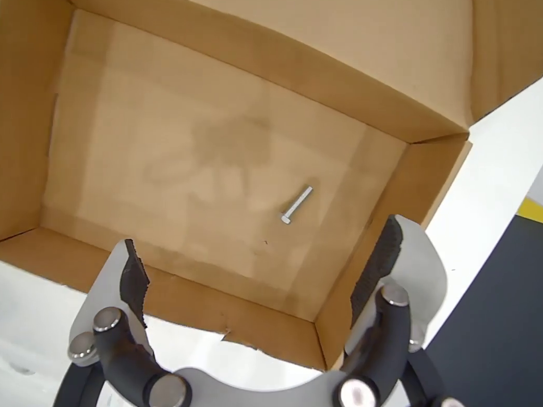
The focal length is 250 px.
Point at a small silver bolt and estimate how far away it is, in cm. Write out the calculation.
Pixel: (297, 204)
Opposite edges: (283, 222), (308, 185)
Apparent span = √((308 − 283)² + (222 − 185)²) = 45 px
True span ≈ 4.1 cm
Depth = focal length × true span / apparent span = 250 × 4.1 / 45 = 22.8 cm
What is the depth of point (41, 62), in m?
0.19
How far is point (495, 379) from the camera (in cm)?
66.6
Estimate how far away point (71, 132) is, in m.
0.22
